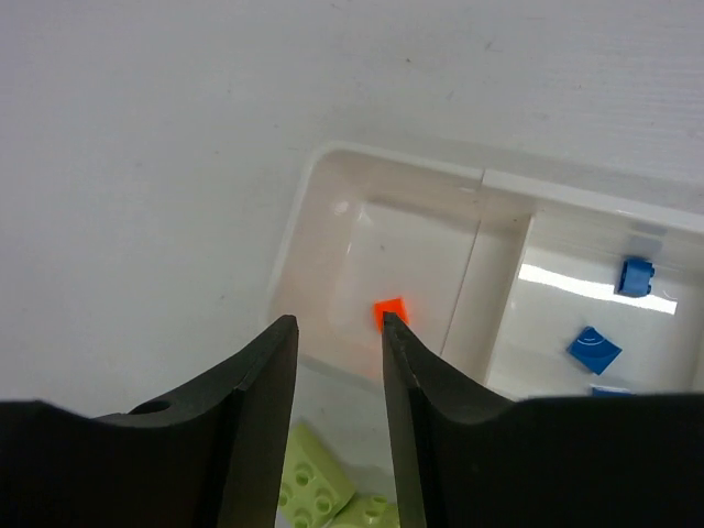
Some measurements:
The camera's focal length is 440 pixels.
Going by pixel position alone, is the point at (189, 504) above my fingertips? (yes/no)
no
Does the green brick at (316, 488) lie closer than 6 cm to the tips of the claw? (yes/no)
no
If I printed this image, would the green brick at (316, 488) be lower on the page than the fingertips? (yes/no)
yes
